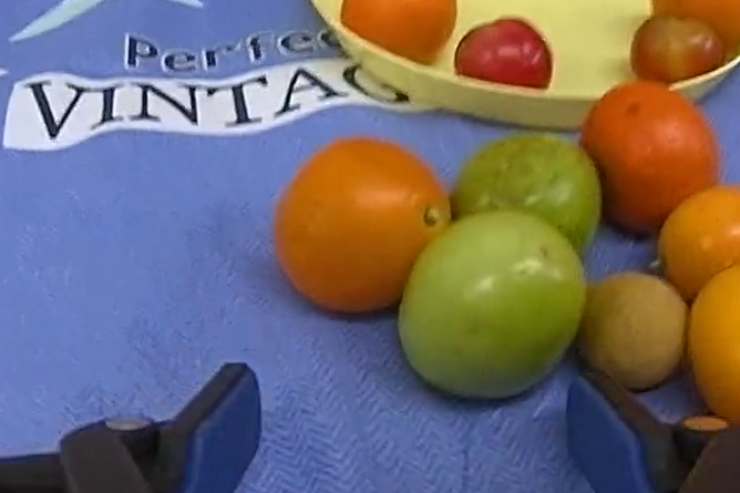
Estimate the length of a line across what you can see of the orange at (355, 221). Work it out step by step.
Actual size ≈ 4.2 cm
Opposite edges: (306, 299), (403, 148)
Size in the image = sqrt((403 - 306)^2 + (299 - 148)^2) = 179 px
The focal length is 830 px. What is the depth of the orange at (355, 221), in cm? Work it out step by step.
Depth = focal length * actual size / size in the image = 830 * 4.2 / 179 = 19.5 cm
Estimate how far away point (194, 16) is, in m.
0.332
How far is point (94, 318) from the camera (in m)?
0.192
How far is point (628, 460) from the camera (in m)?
0.108
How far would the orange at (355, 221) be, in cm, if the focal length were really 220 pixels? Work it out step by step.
Depth = focal length * actual size / size in the image = 220 * 4.2 / 179 = 5.2 cm
